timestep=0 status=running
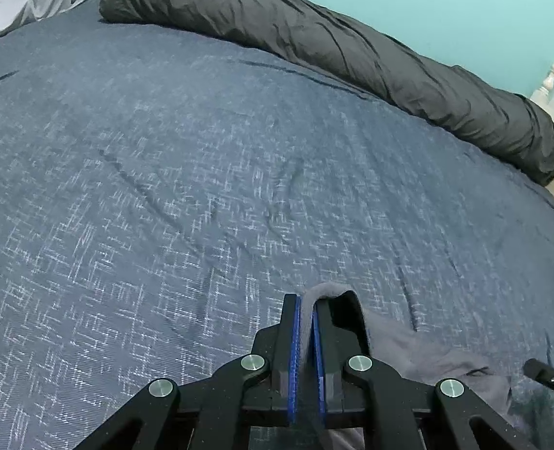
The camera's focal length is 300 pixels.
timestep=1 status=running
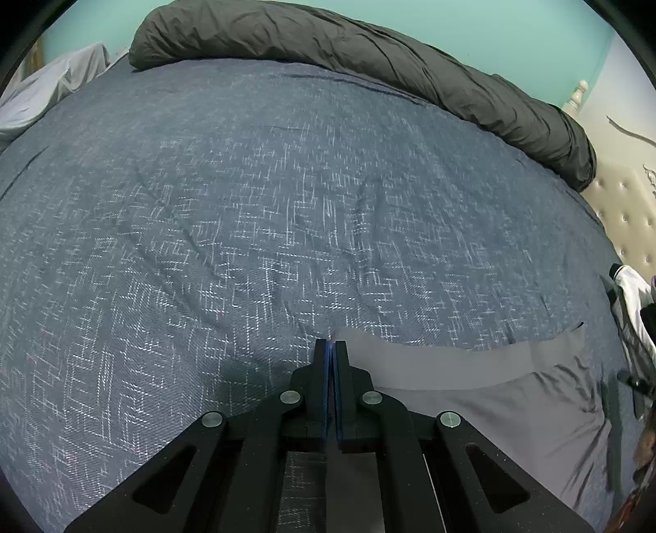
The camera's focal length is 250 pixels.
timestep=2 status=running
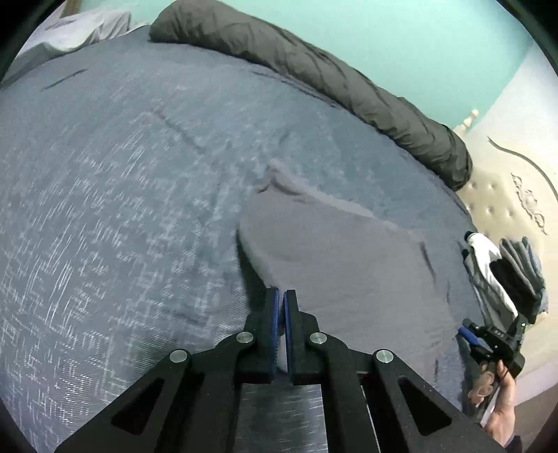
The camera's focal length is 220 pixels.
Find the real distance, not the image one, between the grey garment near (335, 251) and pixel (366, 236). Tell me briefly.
About 6.1 centimetres.

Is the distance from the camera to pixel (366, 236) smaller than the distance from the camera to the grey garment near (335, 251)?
No.

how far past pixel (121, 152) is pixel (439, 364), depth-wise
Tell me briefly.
Around 5.2 centimetres deeper.

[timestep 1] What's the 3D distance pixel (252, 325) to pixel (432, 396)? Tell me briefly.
Roughly 11.9 centimetres.

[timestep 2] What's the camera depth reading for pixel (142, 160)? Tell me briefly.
17.6 centimetres.

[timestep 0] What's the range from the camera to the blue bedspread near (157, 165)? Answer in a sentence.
It's 28.2 centimetres away.

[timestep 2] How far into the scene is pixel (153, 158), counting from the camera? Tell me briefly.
18.4 centimetres or so.

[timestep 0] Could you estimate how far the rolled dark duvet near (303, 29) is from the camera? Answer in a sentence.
It's about 67.8 centimetres away.

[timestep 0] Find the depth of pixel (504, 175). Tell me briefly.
Close to 76.5 centimetres.

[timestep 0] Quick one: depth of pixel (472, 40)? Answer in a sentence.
I'd estimate 83.6 centimetres.

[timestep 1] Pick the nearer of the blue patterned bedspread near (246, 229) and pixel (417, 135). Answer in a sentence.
It looks like the blue patterned bedspread near (246, 229) is nearer.

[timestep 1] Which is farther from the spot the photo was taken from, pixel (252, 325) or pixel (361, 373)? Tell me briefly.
Pixel (252, 325).

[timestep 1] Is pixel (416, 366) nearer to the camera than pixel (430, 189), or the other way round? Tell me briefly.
Should be pixel (416, 366).

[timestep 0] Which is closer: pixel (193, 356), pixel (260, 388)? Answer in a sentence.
Pixel (260, 388) is closest.

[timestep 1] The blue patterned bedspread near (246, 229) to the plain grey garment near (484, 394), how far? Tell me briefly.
About 21.0 centimetres apart.

